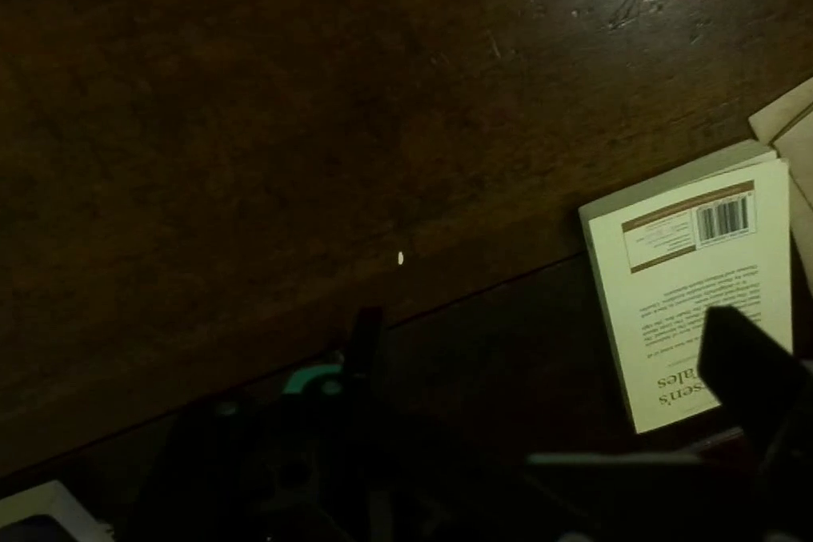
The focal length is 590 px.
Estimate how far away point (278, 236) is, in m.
0.376
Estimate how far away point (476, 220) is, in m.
0.390
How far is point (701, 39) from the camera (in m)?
0.366
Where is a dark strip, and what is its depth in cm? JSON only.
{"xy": [506, 347], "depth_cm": 43.2}
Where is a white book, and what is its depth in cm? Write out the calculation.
Pixel: (691, 286)
Endpoints: (602, 310), (790, 263)
Size in the image = sqrt((790 - 602)**2 + (310 - 263)**2) = 194 px
Real size ~ 13.2 cm
Distance = focal length * real size / size in the image = 590 * 13.2 / 194 = 40.1 cm
